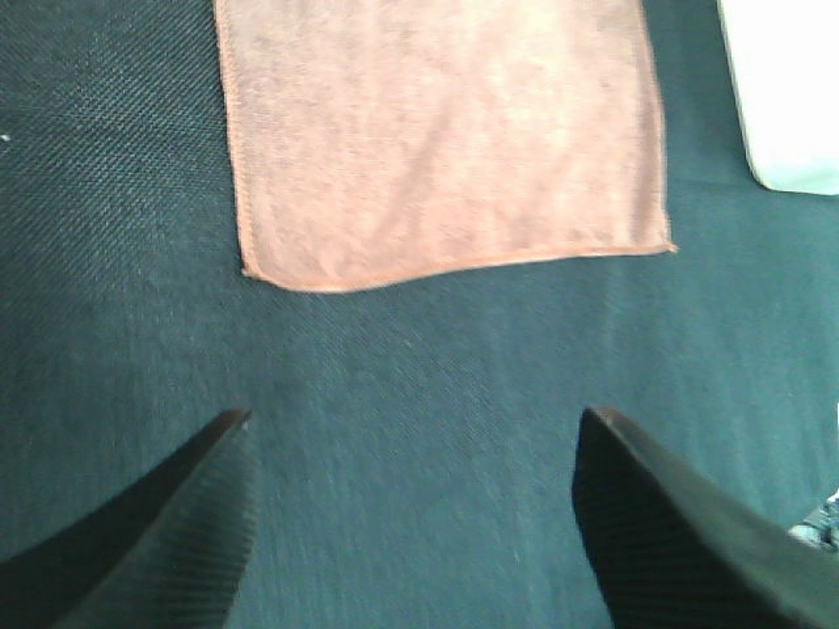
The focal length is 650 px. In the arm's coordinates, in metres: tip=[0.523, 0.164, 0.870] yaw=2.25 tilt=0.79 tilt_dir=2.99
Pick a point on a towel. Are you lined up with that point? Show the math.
Towel: at (439, 130)
Where the gripper would land, going straight down: (168, 413)
Offset right in the picture ≈ 0.135 m
Offset up in the picture ≈ 0.143 m
Picture right, in the arm's axes = (cos(yaw), sin(yaw)) = (cos(2.25), sin(2.25)) = (-0.628, 0.778)
Picture up, in the arm's axes = (-sin(yaw), cos(yaw)) = (-0.778, -0.628)
Move = offset right × picture right + offset up × picture up = 0.135 × (-0.628, 0.778) + 0.143 × (-0.778, -0.628) = (-0.196, 0.015) m
New position = tip + move = (0.523, 0.164) + (-0.196, 0.015) = (0.327, 0.179) m
Distance to move = √((-0.196)² + 0.015²) = 0.197 m
Lined up (within 0.02 m)? 0.197 ≥ 0.02, so no
